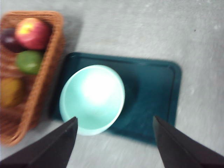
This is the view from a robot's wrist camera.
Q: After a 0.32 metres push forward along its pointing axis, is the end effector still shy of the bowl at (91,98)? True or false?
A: False
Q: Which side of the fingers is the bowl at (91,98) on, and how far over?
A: Left: 1.9 inches
